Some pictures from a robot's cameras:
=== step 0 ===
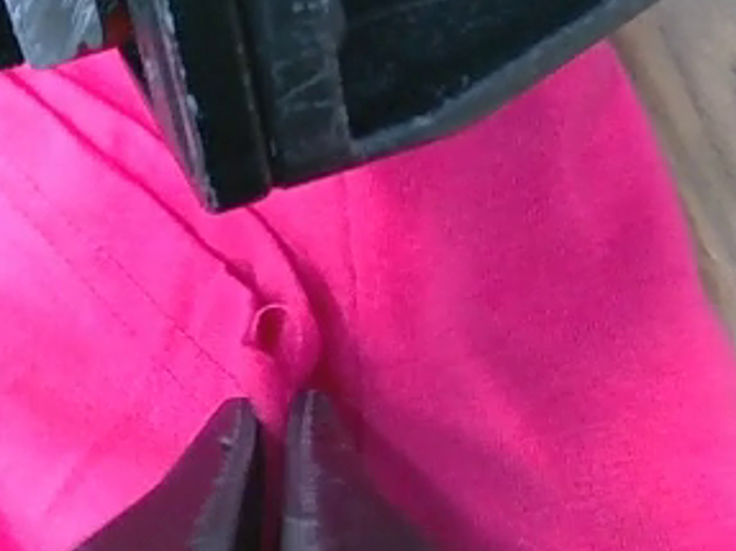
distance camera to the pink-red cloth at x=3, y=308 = 18.5cm
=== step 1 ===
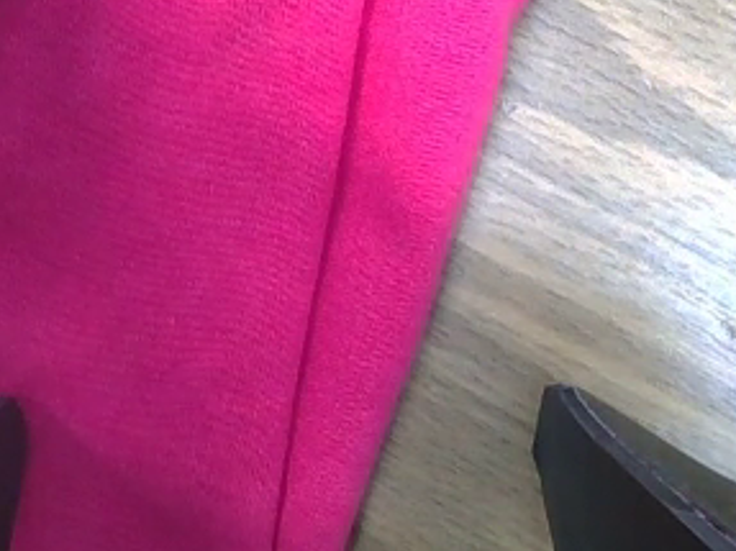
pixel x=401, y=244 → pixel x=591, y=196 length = 2.9cm
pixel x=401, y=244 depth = 14.7cm
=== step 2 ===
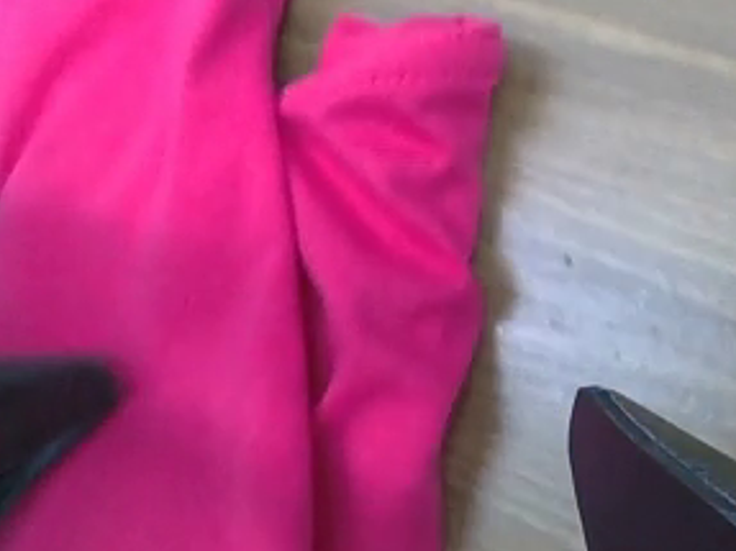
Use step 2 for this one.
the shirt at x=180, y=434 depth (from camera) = 22.0cm
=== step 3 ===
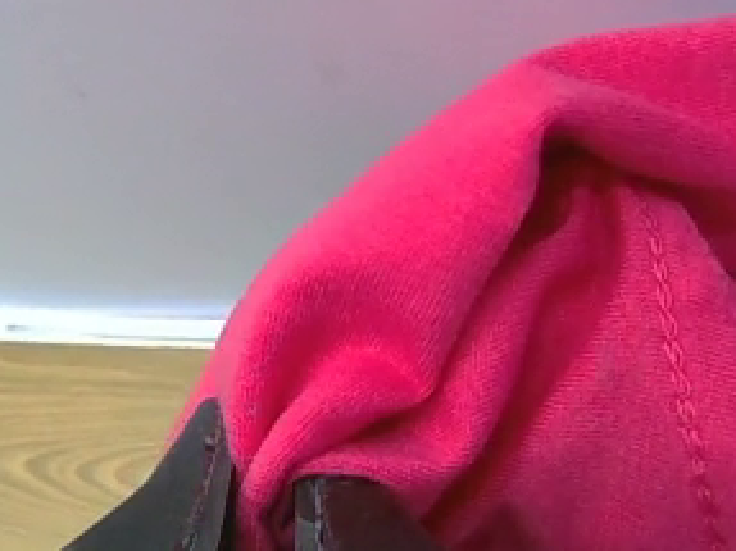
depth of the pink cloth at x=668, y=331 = 12.6cm
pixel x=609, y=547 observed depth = 12.7cm
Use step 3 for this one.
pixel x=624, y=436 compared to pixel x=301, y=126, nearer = pixel x=624, y=436
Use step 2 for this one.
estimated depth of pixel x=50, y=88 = 26.8cm
